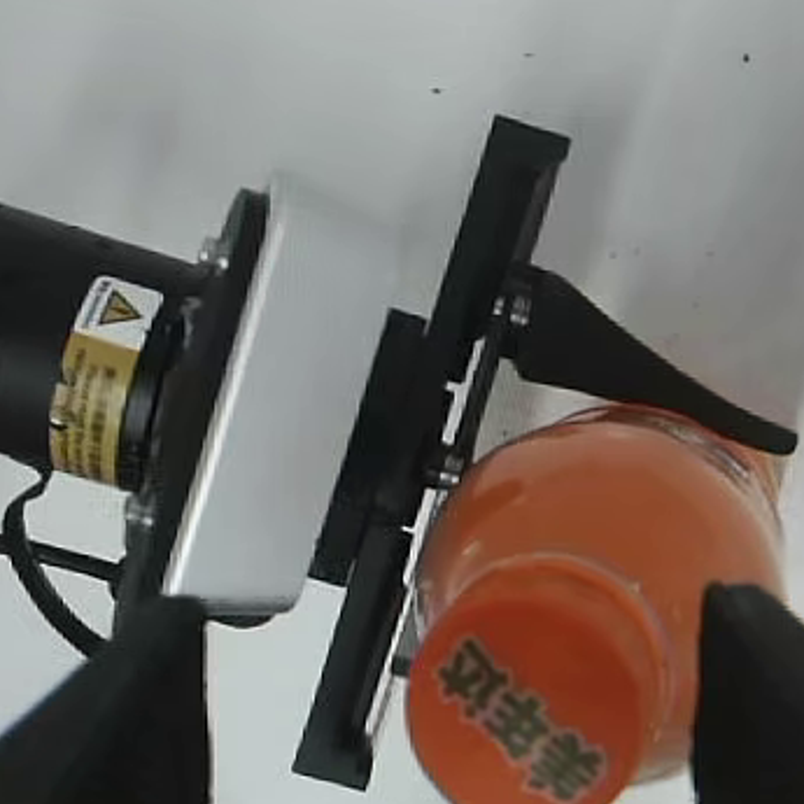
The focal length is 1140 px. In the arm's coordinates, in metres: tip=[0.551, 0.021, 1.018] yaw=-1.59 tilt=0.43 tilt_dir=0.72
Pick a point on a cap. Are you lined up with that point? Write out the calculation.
Cap: at (537, 690)
Spot straight below the gripper: (502, 628)
Error right in the image ~ 0.005 m
Error up in the image ~ -0.007 m
Image right, in the arm's axes = (cos(yaw), sin(yaw)) = (cos(-1.59), sin(-1.59)) = (-0.019, -1.000)
Image up, in the arm's axes = (-sin(yaw), cos(yaw)) = (1.000, -0.019)
Move = error right * image right + error up * image up = 0.005 * (-0.019, -1.000) + (-0.007) * (1.000, -0.019) = (-0.007, -0.005) m
New position = tip + move = (0.551, 0.021) + (-0.007, -0.005) = (0.544, 0.016) m
Length of the move = sqrt((-0.007)**2 + (-0.005)**2) = 0.009 m
Lined up (within 0.02 m)? 0.009 < 0.02, so yes
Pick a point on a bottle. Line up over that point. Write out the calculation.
Bottle: at (579, 546)
Spot straight below the gripper: (502, 628)
Error right in the image ~ 0.006 m
Error up in the image ~ 0.007 m
Image right, in the arm's axes = (cos(yaw), sin(yaw)) = (cos(-1.59), sin(-1.59)) = (-0.019, -1.000)
Image up, in the arm's axes = (-sin(yaw), cos(yaw)) = (1.000, -0.019)
Move = error right * image right + error up * image up = 0.006 * (-0.019, -1.000) + 0.007 * (1.000, -0.019) = (0.007, -0.006) m
New position = tip + move = (0.551, 0.021) + (0.007, -0.006) = (0.558, 0.015) m
Length of the move = sqrt(0.007**2 + (-0.006)**2) = 0.009 m
Lined up already (within 0.02 m)? 0.009 < 0.02, so yes
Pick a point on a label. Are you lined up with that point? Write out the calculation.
Label: at (117, 313)
Spot straight below the gripper: (502, 628)
Error right in the image ~ -0.110 m
Error up in the image ~ 0.039 m
Image right, in the arm's axes = (cos(yaw), sin(yaw)) = (cos(-1.59), sin(-1.59)) = (-0.019, -1.000)
Image up, in the arm's axes = (-sin(yaw), cos(yaw)) = (1.000, -0.019)
Move = error right * image right + error up * image up = -0.110 * (-0.019, -1.000) + 0.039 * (1.000, -0.019) = (0.041, 0.109) m
New position = tip + move = (0.551, 0.021) + (0.041, 0.109) = (0.592, 0.130) m
Length of the move = sqrt(0.041**2 + 0.109**2) = 0.116 m
Lined up (within 0.02 m)? 0.116 >= 0.02, so no
